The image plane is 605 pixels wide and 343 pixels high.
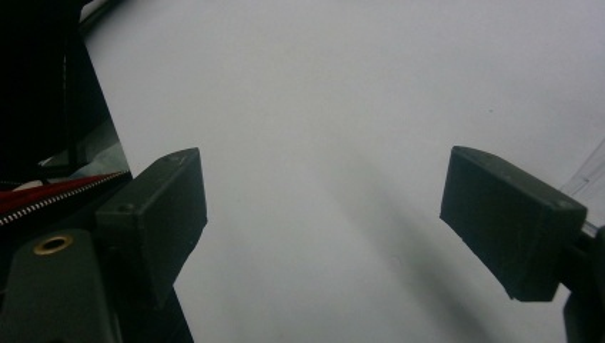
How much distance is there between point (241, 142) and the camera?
20.5cm

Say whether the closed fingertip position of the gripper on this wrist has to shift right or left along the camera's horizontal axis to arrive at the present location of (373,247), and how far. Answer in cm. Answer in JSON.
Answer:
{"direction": "right", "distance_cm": 2.4}

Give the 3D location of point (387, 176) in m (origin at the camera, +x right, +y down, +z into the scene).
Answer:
(0.043, 0.003, 0.157)

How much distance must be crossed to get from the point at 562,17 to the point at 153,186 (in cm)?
21.2

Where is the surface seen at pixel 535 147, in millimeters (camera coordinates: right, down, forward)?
(105, -10, 138)

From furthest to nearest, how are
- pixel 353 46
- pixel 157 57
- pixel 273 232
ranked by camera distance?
pixel 157 57
pixel 353 46
pixel 273 232

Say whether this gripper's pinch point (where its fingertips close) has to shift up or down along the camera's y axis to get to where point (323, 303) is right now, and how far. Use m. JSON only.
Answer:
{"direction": "down", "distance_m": 0.053}

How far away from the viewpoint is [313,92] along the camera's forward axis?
0.202 m

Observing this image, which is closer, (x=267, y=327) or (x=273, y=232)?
(x=267, y=327)

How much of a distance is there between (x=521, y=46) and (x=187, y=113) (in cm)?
22.0

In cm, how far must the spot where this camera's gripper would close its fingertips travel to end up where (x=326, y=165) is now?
6.2

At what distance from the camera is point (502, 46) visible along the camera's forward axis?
0.167 meters

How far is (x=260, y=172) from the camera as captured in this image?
0.188 m

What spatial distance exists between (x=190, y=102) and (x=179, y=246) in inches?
7.36

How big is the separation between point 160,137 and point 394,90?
17.4 centimetres

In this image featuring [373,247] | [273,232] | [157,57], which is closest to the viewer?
[373,247]

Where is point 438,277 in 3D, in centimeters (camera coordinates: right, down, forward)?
(5.7, 4.4, 12.8)

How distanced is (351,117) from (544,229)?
126 millimetres

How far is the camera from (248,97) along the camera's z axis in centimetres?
22.2

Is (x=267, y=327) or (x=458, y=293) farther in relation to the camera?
(x=267, y=327)

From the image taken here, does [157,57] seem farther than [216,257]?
Yes

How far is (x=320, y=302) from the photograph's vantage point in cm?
14.1

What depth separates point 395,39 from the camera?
19.7cm

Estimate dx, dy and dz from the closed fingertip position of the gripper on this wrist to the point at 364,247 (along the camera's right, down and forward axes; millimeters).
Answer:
(20, 29, 33)

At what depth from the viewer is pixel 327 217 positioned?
159mm

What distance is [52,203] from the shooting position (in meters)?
0.201
